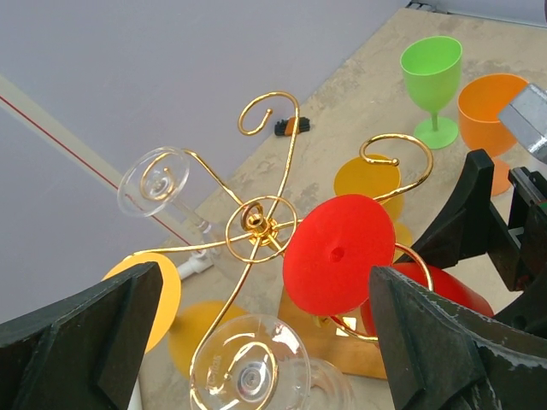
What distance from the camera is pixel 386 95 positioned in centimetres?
74.0

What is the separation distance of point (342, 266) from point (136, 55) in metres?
0.512

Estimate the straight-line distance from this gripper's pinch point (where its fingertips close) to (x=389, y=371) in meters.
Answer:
0.059

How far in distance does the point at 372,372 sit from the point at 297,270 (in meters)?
0.319

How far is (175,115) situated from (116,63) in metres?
0.129

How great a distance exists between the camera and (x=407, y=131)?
671 millimetres

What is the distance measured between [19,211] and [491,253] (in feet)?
2.052

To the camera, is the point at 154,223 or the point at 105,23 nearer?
the point at 105,23

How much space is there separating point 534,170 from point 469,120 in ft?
0.806

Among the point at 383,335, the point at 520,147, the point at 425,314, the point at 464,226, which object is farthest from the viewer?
the point at 520,147

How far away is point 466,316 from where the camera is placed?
0.089 m

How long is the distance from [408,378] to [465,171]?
0.639 ft

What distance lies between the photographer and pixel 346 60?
847 mm

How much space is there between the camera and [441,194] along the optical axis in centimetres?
57.7

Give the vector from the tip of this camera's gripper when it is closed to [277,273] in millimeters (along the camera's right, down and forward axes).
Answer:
(11, 89, 465)

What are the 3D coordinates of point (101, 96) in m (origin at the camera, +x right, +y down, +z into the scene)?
(-0.263, -0.165, 0.565)

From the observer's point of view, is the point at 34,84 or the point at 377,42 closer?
the point at 34,84

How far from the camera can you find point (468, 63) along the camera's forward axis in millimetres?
702

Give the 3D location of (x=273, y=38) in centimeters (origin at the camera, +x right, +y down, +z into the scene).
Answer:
(0.0, -31.9, 70.2)

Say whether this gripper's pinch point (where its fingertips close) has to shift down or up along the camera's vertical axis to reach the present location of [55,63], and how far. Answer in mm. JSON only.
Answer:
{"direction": "up", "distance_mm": 220}

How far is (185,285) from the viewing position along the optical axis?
0.674 m

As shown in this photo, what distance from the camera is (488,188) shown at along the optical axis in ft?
0.807

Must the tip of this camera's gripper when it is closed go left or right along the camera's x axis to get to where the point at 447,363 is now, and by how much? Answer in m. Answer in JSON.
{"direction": "right", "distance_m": 0.042}

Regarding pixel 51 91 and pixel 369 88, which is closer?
pixel 51 91

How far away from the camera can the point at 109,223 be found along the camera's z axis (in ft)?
2.193

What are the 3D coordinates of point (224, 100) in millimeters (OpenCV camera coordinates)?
(-93, -199, 701)

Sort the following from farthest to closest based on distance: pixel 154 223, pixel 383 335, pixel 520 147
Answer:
pixel 154 223 → pixel 520 147 → pixel 383 335
